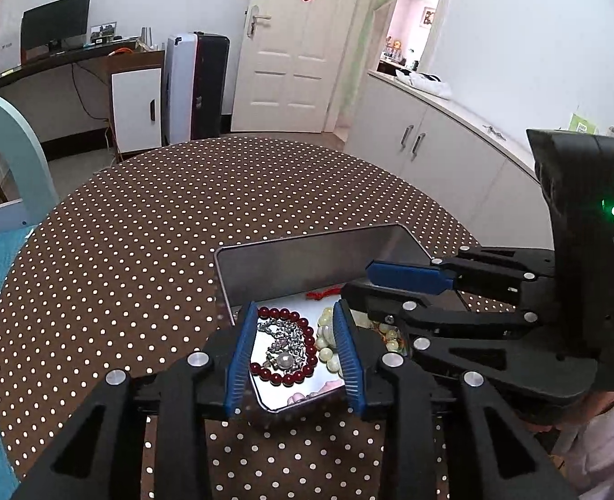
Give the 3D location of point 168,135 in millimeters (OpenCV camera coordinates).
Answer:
(-837, -690, 1430)

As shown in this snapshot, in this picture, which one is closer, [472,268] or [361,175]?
[472,268]

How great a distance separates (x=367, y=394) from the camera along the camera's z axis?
68 millimetres

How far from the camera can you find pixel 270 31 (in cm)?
150.0

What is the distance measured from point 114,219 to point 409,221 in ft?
1.14

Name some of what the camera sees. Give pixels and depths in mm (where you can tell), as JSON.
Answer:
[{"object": "silver metal tin", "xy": [308, 263], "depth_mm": 194}, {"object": "dark red bead bracelet", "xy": [284, 379]}, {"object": "round table", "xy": [158, 240], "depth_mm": 230}]

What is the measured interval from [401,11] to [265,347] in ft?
16.66

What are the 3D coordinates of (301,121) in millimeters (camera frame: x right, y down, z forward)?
(-41, -1093, 2190)

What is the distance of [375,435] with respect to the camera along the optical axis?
0.15m

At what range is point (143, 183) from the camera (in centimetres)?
28.1

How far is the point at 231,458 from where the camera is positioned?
0.13 meters

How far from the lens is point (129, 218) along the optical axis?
0.780 feet

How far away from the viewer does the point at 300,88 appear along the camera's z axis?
6.422ft

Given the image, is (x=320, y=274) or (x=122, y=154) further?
(x=122, y=154)

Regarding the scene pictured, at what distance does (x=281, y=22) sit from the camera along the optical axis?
1.48 metres

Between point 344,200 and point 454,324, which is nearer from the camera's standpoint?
point 454,324

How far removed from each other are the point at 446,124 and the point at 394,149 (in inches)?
11.47

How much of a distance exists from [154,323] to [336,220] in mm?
213
